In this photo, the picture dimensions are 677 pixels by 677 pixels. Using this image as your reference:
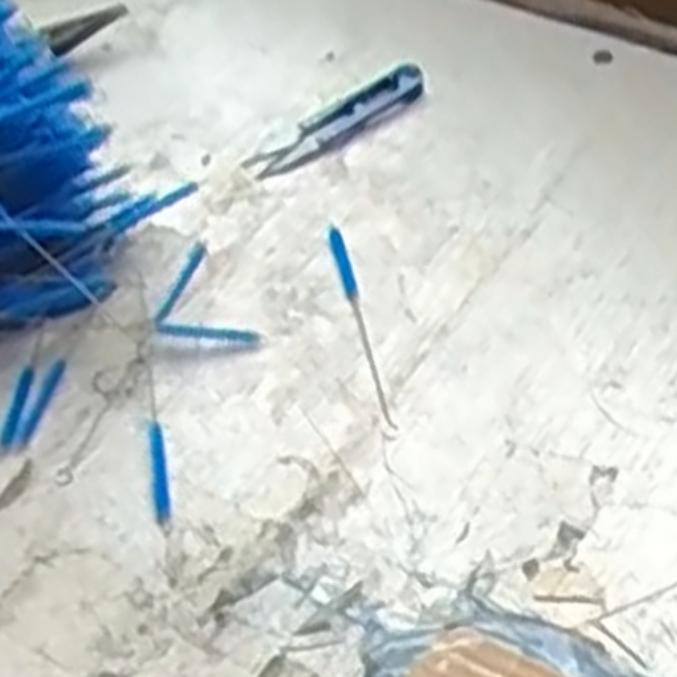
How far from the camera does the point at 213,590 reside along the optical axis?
0.487 metres

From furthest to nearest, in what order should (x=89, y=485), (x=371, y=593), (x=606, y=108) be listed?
1. (x=606, y=108)
2. (x=89, y=485)
3. (x=371, y=593)

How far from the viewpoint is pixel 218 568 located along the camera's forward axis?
496 mm

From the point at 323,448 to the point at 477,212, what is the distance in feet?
0.517

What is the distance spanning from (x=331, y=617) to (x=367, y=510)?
0.050 meters

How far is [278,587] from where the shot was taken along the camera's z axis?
0.484 metres

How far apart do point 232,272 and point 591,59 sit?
237 mm

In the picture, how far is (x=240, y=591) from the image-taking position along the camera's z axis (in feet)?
1.593

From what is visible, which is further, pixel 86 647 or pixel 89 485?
pixel 89 485

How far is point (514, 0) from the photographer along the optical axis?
0.739 m

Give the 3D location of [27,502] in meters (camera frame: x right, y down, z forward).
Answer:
(-0.125, 0.068, 0.530)

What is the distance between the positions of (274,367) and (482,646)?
6.79 inches

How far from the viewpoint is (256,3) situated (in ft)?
2.526

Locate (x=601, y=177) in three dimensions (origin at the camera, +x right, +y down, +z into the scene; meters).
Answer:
(0.129, -0.079, 0.626)

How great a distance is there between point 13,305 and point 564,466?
251 millimetres

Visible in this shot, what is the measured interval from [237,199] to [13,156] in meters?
0.115

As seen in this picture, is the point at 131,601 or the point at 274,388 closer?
the point at 131,601

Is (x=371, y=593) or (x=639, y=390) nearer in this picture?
(x=371, y=593)

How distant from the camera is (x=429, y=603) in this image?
0.471 m

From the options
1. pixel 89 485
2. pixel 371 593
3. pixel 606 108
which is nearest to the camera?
pixel 371 593

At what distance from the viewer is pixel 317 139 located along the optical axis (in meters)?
0.674

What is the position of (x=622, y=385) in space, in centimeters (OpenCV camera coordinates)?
(12.1, 1.9, 53.4)

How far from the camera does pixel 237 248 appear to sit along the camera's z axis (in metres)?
0.626
